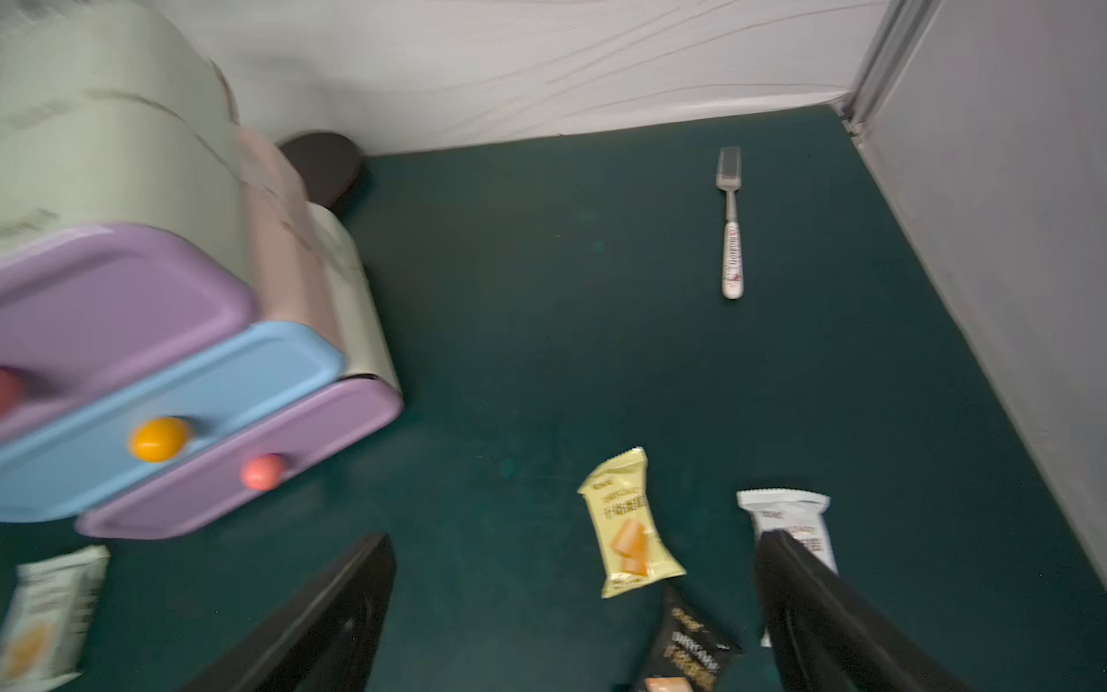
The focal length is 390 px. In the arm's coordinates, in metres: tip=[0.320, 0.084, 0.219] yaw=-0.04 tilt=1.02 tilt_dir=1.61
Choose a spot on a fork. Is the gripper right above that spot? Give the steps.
Fork: pixel (732, 227)
Going straight down, the gripper lands at: (597, 589)
Offset right in the image ~ 0.153 m
Offset up in the image ~ 0.300 m
Image right, in the arm's axes = (cos(yaw), sin(yaw)) = (cos(-0.04), sin(-0.04)) = (0.999, -0.040)
Image up, in the arm's axes = (-sin(yaw), cos(yaw)) = (0.040, 0.999)
Move = offset right * image right + offset up * image up = 0.153 * (0.999, -0.040) + 0.300 * (0.040, 0.999) = (0.165, 0.294) m
Goal = tip + move = (0.320, 0.084) + (0.165, 0.294) = (0.485, 0.378) m
Length of the move = sqrt(0.165**2 + 0.294**2) = 0.337 m
Lined up (within 0.02 m)? 0.337 >= 0.02, so no
